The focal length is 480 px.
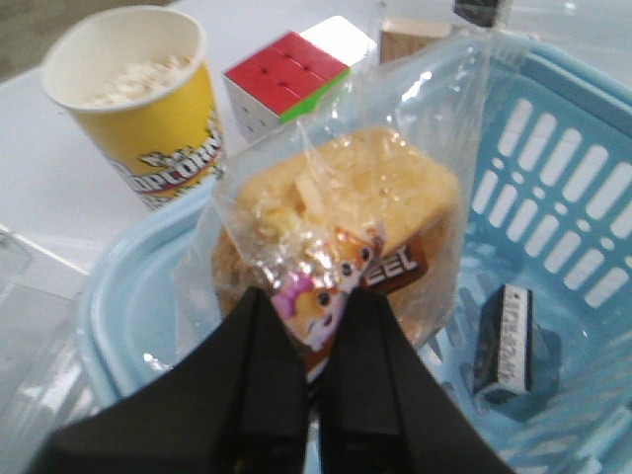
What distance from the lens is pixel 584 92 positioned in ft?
0.94

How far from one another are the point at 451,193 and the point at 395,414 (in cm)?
7.5

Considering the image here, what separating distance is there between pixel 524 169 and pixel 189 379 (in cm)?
33.7

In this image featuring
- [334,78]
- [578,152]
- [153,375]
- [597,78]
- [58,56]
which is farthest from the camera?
[334,78]

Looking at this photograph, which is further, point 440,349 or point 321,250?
point 440,349

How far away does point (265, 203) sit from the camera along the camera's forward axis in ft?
0.38

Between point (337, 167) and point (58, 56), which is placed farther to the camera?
point (58, 56)

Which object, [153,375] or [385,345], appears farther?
[153,375]

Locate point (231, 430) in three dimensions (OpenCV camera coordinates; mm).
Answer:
(-12, 31, 71)

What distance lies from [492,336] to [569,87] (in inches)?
6.82

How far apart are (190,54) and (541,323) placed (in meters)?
0.35

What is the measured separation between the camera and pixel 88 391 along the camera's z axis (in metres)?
0.40

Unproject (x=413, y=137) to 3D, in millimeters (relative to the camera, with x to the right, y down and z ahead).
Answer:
(38, -31, 192)

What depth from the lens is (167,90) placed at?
0.34 metres

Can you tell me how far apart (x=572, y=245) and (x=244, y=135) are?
331mm

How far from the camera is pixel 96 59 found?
374 mm

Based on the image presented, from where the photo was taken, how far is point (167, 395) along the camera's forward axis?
73mm

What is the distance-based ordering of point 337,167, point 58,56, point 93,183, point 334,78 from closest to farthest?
point 337,167 < point 58,56 < point 334,78 < point 93,183

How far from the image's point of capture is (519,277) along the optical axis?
0.41 meters

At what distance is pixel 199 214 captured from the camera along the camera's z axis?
0.870 ft

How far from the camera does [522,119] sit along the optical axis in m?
0.33

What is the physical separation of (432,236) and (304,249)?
0.135ft

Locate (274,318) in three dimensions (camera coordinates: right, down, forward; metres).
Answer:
(-0.009, 0.022, 0.101)
